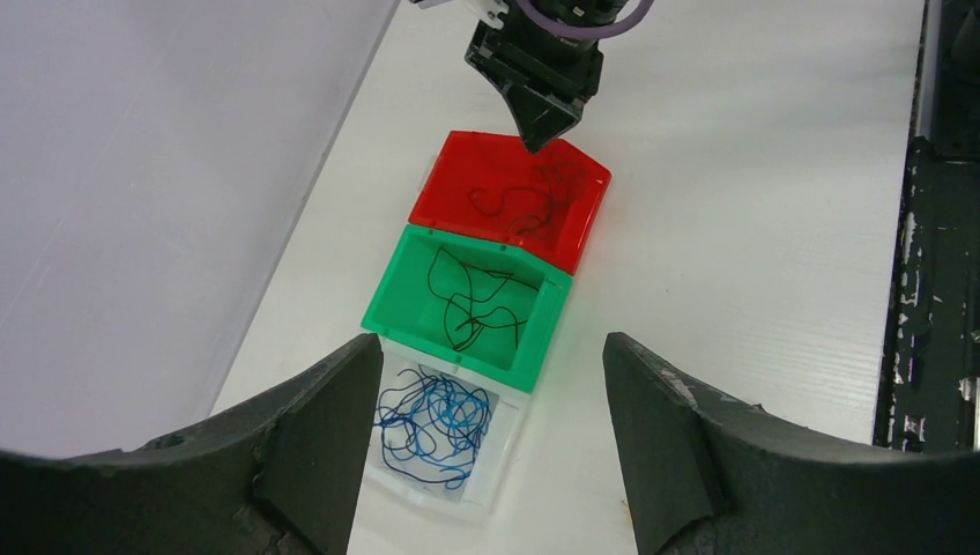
The green plastic bin at [488, 334] has a width of 12 cm.
In real life, the green plastic bin at [488, 334] is about 18 cm long.
The red plastic bin at [516, 197] lies at a distance from the green plastic bin at [488, 334] of about 17 cm.
The range from the camera to the green plastic bin at [488, 334] is 53 cm.
